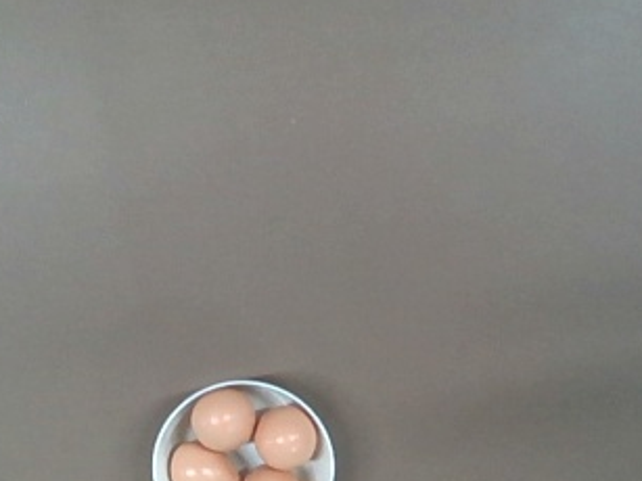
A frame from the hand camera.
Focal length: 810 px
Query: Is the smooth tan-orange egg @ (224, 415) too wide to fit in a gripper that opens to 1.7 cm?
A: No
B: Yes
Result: B
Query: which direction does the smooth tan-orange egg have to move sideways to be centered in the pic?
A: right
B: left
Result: A
